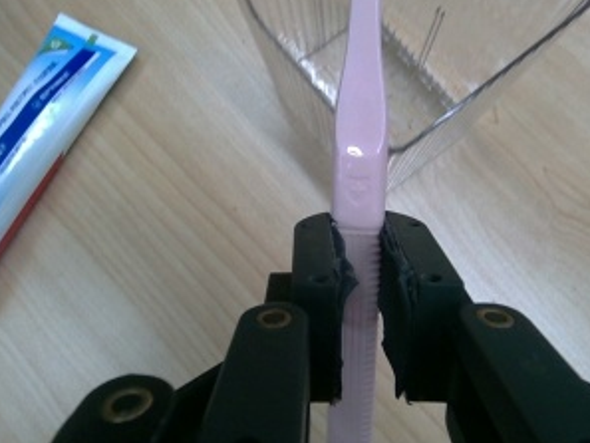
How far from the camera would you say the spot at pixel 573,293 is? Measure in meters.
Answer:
0.228 meters.
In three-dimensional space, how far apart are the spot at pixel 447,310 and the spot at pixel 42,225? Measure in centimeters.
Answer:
26.5 centimeters.
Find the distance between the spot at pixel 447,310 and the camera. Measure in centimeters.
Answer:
7.5 centimeters.
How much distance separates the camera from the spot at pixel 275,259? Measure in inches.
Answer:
9.8 inches.
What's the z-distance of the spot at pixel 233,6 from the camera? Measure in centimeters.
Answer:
28.0 centimeters.
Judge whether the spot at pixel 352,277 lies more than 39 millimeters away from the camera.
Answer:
Yes.
